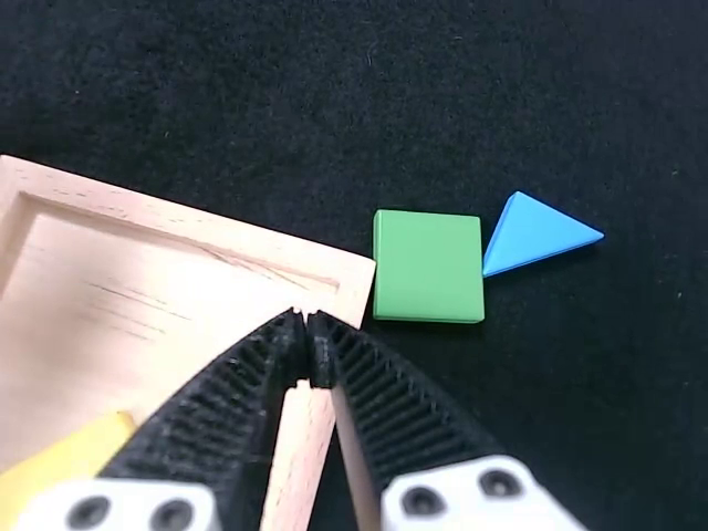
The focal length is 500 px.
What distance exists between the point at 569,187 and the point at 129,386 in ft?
0.543

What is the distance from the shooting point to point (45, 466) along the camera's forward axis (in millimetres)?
138

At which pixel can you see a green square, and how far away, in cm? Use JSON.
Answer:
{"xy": [428, 267], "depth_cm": 16.4}

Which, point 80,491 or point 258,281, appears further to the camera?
point 258,281

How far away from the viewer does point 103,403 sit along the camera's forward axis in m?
0.149

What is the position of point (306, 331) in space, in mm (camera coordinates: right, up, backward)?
(-10, -19, -129)

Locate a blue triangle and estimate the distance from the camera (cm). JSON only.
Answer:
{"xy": [537, 235], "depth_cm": 17.3}

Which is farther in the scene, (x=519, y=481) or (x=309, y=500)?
(x=309, y=500)

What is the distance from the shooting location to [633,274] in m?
0.182

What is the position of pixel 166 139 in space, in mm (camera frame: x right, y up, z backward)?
(-62, 40, -173)

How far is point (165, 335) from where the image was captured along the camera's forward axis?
0.156m

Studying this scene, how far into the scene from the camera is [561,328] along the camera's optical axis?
0.173m

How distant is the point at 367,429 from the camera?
9.1 centimetres

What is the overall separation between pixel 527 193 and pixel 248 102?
0.350 ft

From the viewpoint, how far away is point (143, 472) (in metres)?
0.078

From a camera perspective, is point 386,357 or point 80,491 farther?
point 386,357

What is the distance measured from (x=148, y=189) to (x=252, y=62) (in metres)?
0.061

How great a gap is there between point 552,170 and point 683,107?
68 mm

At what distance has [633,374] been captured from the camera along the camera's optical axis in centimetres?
17.2
